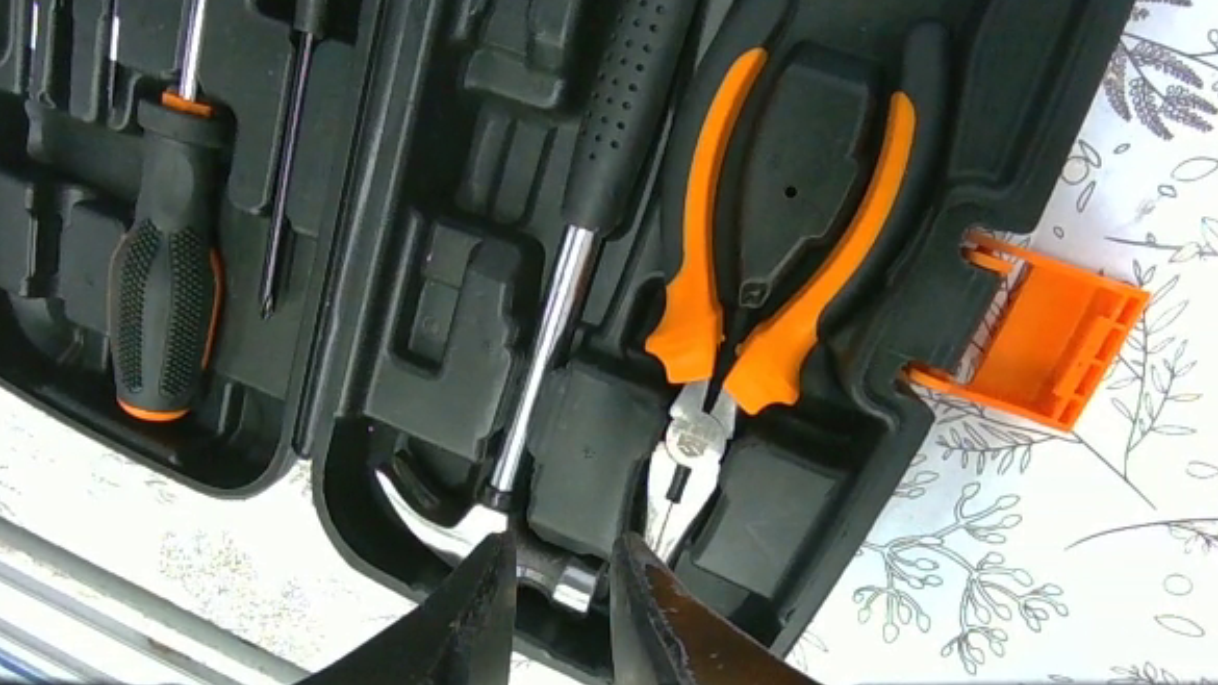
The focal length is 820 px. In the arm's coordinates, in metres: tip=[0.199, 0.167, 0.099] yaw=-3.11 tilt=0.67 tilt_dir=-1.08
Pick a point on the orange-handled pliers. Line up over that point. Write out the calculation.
Orange-handled pliers: at (731, 371)
Going straight down, the gripper lands at: (651, 448)
Gap right in the image ≈ 0.020 m
Gap up in the image ≈ 0.020 m
Image right, in the arm's axes = (cos(yaw), sin(yaw)) = (cos(-3.11), sin(-3.11)) = (-1.000, -0.032)
Image up, in the arm's axes = (-sin(yaw), cos(yaw)) = (0.032, -1.000)
Move = gap right · image right + gap up · image up = 0.020 · (-1.000, -0.032) + 0.020 · (0.032, -1.000) = (-0.019, -0.021) m
Goal = tip + move = (0.199, 0.167) + (-0.019, -0.021) = (0.180, 0.146) m
Length of the move = √((-0.019)² + (-0.021)²) = 0.028 m
Lined up to begin with (within 0.02 m)? 0.028 ≥ 0.02, so no
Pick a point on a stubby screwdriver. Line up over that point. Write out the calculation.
Stubby screwdriver: at (167, 273)
Going straight down, the gripper lands at: (651, 448)
Gap right in the image ≈ -0.143 m
Gap up in the image ≈ 0.043 m
Image right, in the arm's axes = (cos(yaw), sin(yaw)) = (cos(-3.11), sin(-3.11)) = (-1.000, -0.032)
Image up, in the arm's axes = (-sin(yaw), cos(yaw)) = (0.032, -1.000)
Move = gap right · image right + gap up · image up = -0.143 · (-1.000, -0.032) + 0.043 · (0.032, -1.000) = (0.144, -0.038) m
Goal = tip + move = (0.199, 0.167) + (0.144, -0.038) = (0.343, 0.129) m
Length of the move = √(0.144² + (-0.038)²) = 0.149 m
Lined up to begin with (within 0.02 m)? 0.149 ≥ 0.02, so no
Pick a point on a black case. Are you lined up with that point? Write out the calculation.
Black case: at (454, 69)
Going straight down, the gripper lands at: (651, 448)
Gap right in the image ≈ -0.052 m
Gap up in the image ≈ 0.093 m
Image right, in the arm's axes = (cos(yaw), sin(yaw)) = (cos(-3.11), sin(-3.11)) = (-1.000, -0.032)
Image up, in the arm's axes = (-sin(yaw), cos(yaw)) = (0.032, -1.000)
Move = gap right · image right + gap up · image up = -0.052 · (-1.000, -0.032) + 0.093 · (0.032, -1.000) = (0.055, -0.091) m
Goal = tip + move = (0.199, 0.167) + (0.055, -0.091) = (0.254, 0.076) m
Length of the move = √(0.055² + (-0.091)²) = 0.106 m
Lined up (within 0.02 m)? 0.106 ≥ 0.02, so no
